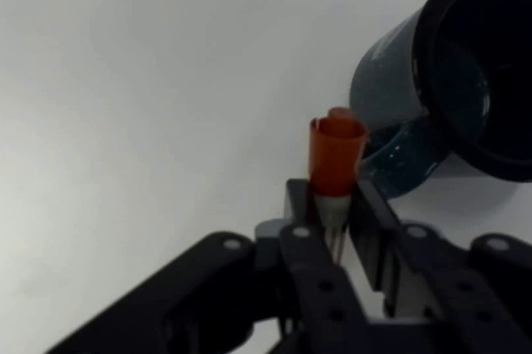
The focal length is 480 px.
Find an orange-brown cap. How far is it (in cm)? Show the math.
Location: (338, 131)
Opposite edges: (334, 195), (339, 107)
Size in pixels = √((339 - 334)² + (195 - 107)²) = 88 px
Actual size ≈ 3.0 cm
Depth = focal length × actual size / size in pixels = 480 × 3.0 / 88 = 16.4 cm
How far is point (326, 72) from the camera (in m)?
0.302
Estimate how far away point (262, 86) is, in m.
0.295
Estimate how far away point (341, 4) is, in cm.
30.6
